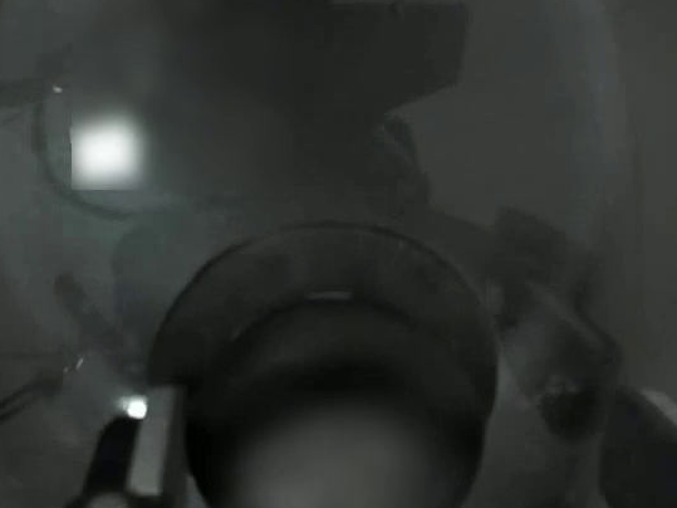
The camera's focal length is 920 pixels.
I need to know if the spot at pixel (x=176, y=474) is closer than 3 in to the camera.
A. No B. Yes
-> A
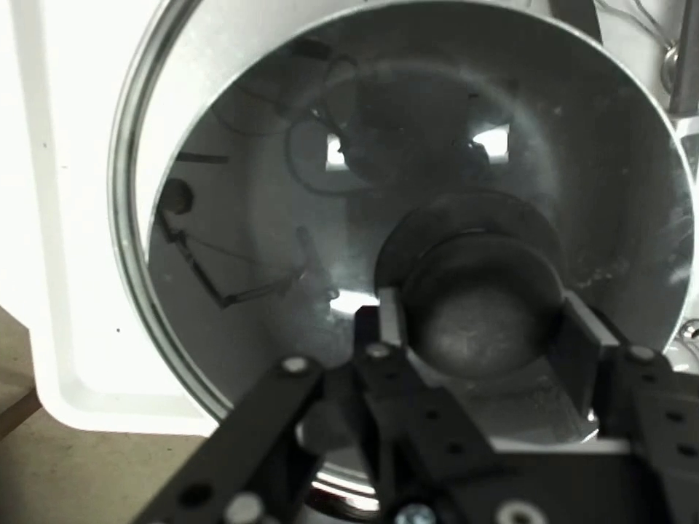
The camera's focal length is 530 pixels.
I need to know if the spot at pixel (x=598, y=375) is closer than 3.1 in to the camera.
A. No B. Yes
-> A
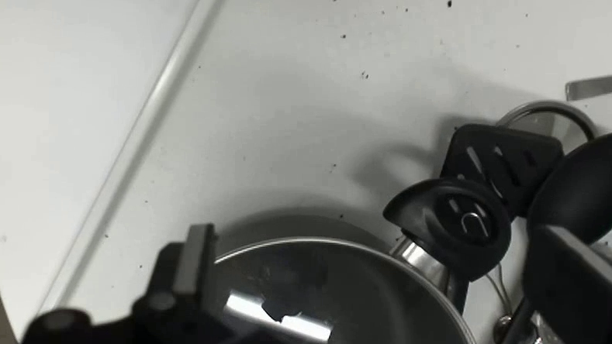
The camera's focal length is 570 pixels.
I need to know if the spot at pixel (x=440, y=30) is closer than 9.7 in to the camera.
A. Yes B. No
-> B
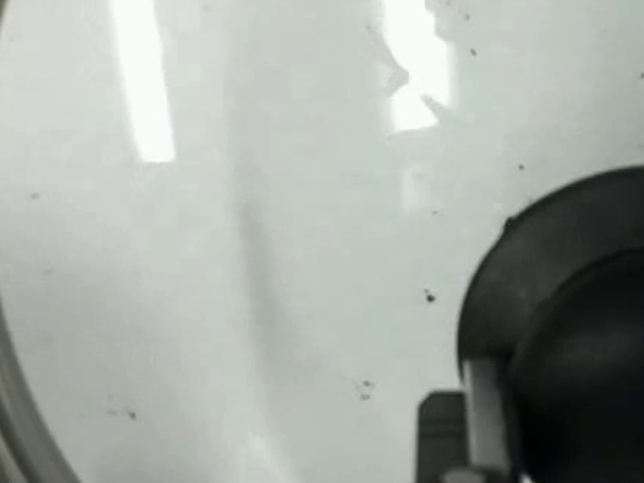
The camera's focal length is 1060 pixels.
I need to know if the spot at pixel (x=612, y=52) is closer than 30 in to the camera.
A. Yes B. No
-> A
